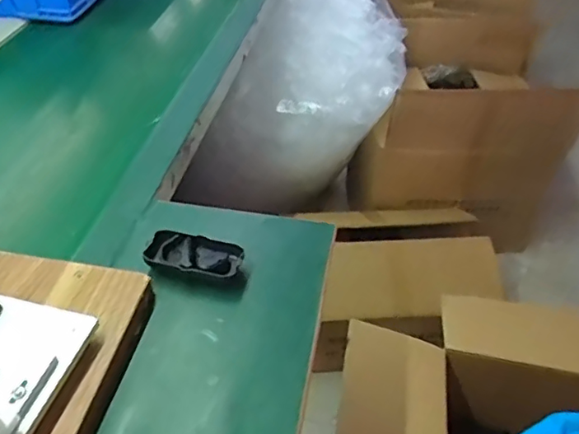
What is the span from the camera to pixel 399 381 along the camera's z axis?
984 mm

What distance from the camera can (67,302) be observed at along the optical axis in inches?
22.77

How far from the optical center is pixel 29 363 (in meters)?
0.49

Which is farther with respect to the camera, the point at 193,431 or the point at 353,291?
the point at 353,291

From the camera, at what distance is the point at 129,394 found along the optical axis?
1.736 feet

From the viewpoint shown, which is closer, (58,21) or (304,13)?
(58,21)

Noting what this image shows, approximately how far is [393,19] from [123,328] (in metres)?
1.19

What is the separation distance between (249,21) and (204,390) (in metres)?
0.75

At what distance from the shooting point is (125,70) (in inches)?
45.40

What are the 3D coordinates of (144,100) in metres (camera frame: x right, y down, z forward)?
(-0.306, -0.247, 1.173)

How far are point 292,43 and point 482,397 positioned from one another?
2.961ft

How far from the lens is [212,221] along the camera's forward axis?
2.265 feet

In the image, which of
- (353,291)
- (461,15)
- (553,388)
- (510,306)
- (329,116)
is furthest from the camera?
(461,15)

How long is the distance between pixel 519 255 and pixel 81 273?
5.410ft

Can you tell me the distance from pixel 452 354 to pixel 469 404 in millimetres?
136

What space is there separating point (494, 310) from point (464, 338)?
9.2cm

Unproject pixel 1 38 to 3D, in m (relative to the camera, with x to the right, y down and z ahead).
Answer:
(-0.539, -0.334, 1.036)

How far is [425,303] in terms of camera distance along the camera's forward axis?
1.55m

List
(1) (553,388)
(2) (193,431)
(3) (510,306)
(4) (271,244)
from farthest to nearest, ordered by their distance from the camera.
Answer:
(3) (510,306), (1) (553,388), (4) (271,244), (2) (193,431)

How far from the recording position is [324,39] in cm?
140.0

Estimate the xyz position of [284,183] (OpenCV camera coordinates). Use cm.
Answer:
(-1.4, -9.5, 157.0)

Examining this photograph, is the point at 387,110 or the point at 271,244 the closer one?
the point at 271,244

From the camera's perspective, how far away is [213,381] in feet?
1.79
